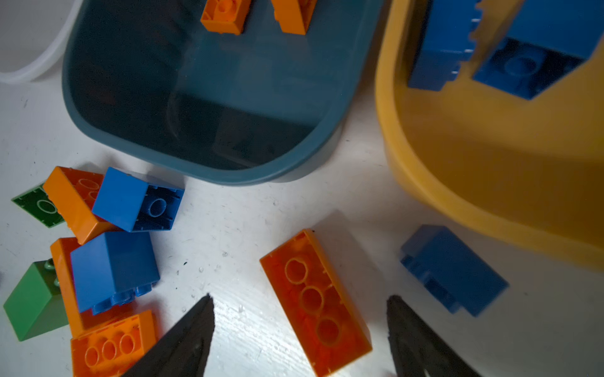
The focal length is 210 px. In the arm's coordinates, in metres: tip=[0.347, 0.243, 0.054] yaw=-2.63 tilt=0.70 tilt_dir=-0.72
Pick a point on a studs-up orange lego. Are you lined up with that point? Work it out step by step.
Studs-up orange lego: at (328, 324)
Spot straight below the gripper: (309, 292)
Gap right in the image ≈ 0.010 m
Gap up in the image ≈ -0.015 m
Image right, in the arm's axes = (cos(yaw), sin(yaw)) = (cos(-2.63), sin(-2.63)) = (-0.872, -0.490)
Image up, in the arm's axes = (-sin(yaw), cos(yaw)) = (0.490, -0.872)
Move = gap right · image right + gap up · image up = 0.010 · (-0.872, -0.490) + (-0.015) · (0.490, -0.872) = (-0.016, 0.008) m
New position = tip + move = (0.347, 0.243) + (-0.016, 0.008) = (0.331, 0.251) m
Distance to move = √((-0.016)² + 0.008²) = 0.018 m
Lined up (within 0.02 m)? 0.018 < 0.02, so yes
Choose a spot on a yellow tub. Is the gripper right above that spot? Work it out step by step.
Yellow tub: at (494, 156)
Spot straight below the gripper: (309, 292)
Gap right in the image ≈ 0.103 m
Gap up in the image ≈ 0.069 m
Image right, in the arm's axes = (cos(yaw), sin(yaw)) = (cos(-2.63), sin(-2.63)) = (-0.872, -0.490)
Image up, in the arm's axes = (-sin(yaw), cos(yaw)) = (0.490, -0.872)
Move = gap right · image right + gap up · image up = 0.103 · (-0.872, -0.490) + 0.069 · (0.490, -0.872) = (-0.056, -0.111) m
New position = tip + move = (0.347, 0.243) + (-0.056, -0.111) = (0.291, 0.132) m
Distance to move = √((-0.056)² + (-0.111)²) = 0.124 m
Lined up (within 0.02 m)? 0.124 ≥ 0.02, so no
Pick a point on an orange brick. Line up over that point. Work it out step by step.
Orange brick: at (85, 322)
Spot straight below the gripper: (309, 292)
Gap right in the image ≈ -0.143 m
Gap up in the image ≈ -0.023 m
Image right, in the arm's axes = (cos(yaw), sin(yaw)) = (cos(-2.63), sin(-2.63)) = (-0.872, -0.490)
Image up, in the arm's axes = (-sin(yaw), cos(yaw)) = (0.490, -0.872)
Move = gap right · image right + gap up · image up = -0.143 · (-0.872, -0.490) + (-0.023) · (0.490, -0.872) = (0.113, 0.090) m
New position = tip + move = (0.347, 0.243) + (0.113, 0.090) = (0.460, 0.333) m
Distance to move = √(0.113² + 0.090²) = 0.144 m
Already lined up (within 0.02 m)? 0.144 ≥ 0.02, so no
